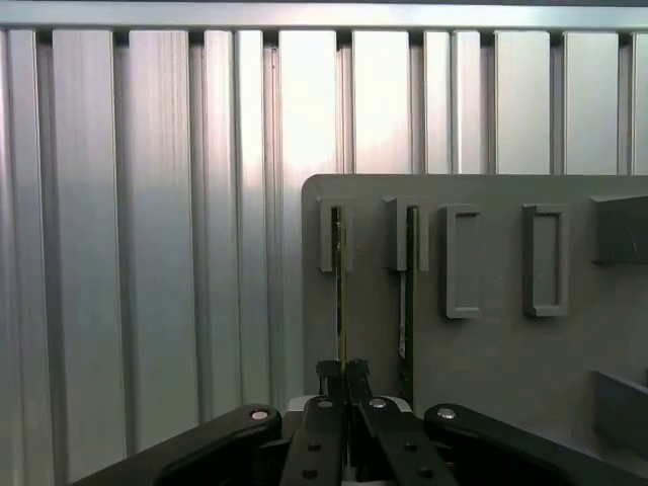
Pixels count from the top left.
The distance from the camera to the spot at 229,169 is 21.6 cm.
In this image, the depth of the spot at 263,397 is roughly 21.9 cm.
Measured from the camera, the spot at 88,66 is 21.2 cm away.
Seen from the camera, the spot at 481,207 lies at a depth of 21.1 cm.
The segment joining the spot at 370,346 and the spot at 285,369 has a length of 4.9 cm.
